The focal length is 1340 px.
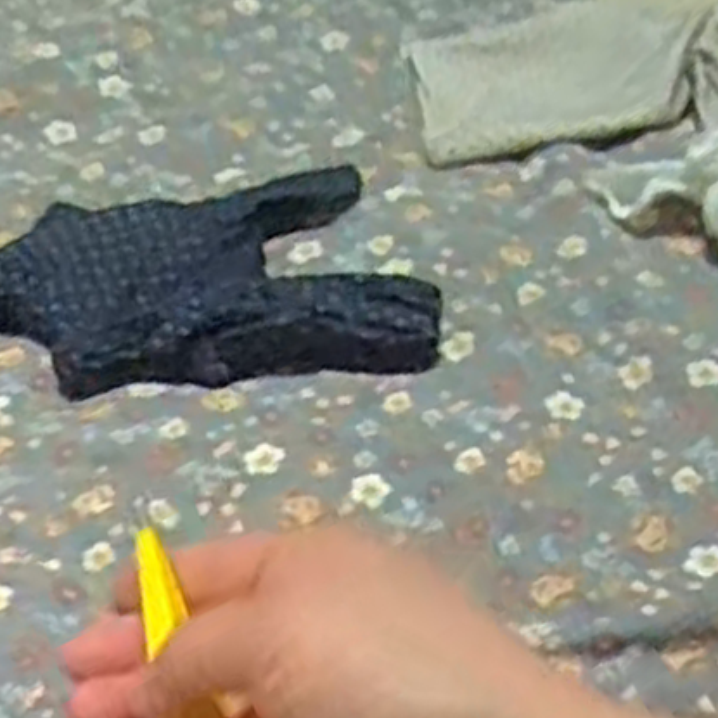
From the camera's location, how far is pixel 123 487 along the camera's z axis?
402 mm

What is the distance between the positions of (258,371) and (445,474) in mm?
73

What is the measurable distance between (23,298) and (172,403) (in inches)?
2.52

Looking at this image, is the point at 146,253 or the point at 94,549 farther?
the point at 146,253

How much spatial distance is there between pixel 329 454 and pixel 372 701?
0.153 metres

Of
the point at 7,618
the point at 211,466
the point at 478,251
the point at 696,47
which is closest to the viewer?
the point at 7,618

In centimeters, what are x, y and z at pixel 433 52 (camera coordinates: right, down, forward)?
(3.1, -12.6, 56.2)

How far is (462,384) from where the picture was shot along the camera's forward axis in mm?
434

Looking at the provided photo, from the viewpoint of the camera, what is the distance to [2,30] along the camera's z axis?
615 mm

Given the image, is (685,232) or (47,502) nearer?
(47,502)

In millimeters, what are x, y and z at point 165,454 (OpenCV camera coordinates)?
(-60, 30, 416)

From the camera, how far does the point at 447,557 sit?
0.393m

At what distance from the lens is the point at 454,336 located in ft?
1.466

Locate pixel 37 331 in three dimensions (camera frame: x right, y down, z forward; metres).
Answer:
(-0.106, -0.009, 0.451)

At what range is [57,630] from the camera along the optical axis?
36.3 cm

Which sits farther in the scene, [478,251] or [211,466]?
[478,251]

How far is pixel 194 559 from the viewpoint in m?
0.356

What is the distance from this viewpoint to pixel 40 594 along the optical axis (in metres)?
0.370

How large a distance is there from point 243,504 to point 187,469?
2.1 centimetres

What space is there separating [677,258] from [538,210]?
54mm

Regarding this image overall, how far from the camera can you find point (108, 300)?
455 mm

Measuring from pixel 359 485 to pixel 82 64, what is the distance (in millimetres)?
269

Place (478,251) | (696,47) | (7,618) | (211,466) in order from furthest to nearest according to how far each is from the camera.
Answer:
(696,47), (478,251), (211,466), (7,618)
